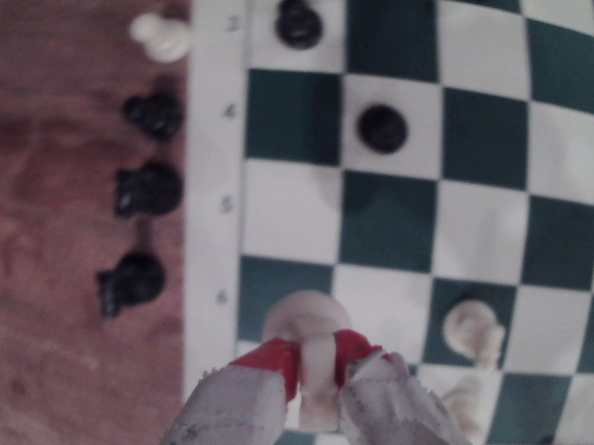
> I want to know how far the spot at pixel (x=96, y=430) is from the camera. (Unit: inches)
Approximately 8.8 inches
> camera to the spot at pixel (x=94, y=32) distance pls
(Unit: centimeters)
Approximately 20.4 centimeters
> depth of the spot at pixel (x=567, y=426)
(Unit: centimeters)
Approximately 19.8 centimeters
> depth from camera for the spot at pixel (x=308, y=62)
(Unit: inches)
Approximately 7.7 inches
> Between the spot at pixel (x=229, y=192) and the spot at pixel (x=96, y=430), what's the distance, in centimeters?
Approximately 13.2 centimeters
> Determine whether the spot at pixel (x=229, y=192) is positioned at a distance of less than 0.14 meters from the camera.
No
